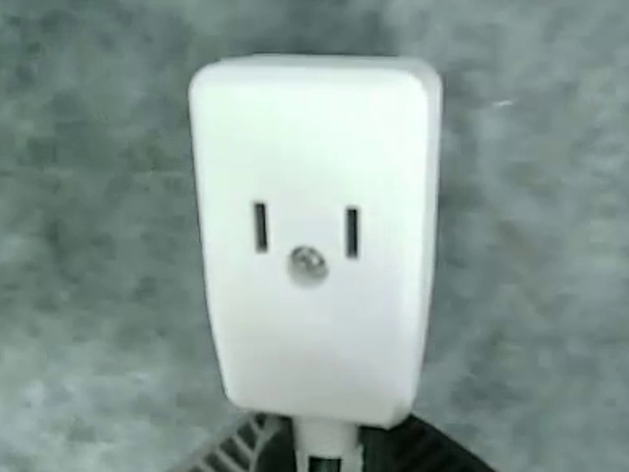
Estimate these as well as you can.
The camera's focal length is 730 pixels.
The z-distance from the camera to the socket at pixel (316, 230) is 0.094 meters.
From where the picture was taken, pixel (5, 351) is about 0.135 meters away.
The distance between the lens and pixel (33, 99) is 0.119 meters.
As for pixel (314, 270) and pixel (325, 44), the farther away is pixel (325, 44).
